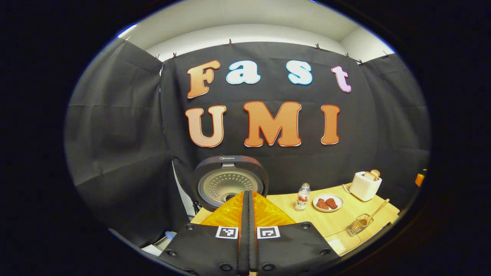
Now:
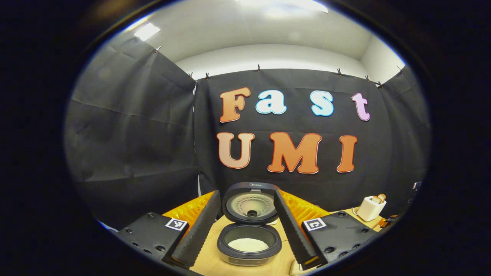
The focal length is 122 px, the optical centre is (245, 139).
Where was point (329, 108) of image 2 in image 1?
[307, 77]
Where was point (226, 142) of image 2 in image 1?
[195, 118]
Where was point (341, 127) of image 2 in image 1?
[322, 96]
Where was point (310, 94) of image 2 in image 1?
[286, 64]
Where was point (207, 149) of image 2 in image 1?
[177, 130]
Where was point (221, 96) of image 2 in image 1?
[189, 71]
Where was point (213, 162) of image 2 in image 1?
[186, 144]
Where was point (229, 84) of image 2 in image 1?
[197, 60]
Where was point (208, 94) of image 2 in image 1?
[175, 72]
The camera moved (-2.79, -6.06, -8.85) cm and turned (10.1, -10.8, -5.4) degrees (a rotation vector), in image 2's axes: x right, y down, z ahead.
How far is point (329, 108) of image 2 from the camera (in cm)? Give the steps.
Same point in image 1: (307, 77)
Lens distortion: too large to triangulate
Depth by eye ≈ 74.0 cm
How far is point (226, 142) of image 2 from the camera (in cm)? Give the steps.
Same point in image 1: (195, 118)
Lens distortion: small
With the camera's turn undone = (195, 118) rotated by (-10.1, 10.8, 5.4) degrees = (222, 137)
Shift in y = 137 - 142 = -5 px, too small to triangulate
Depth by eye ≈ 95.3 cm
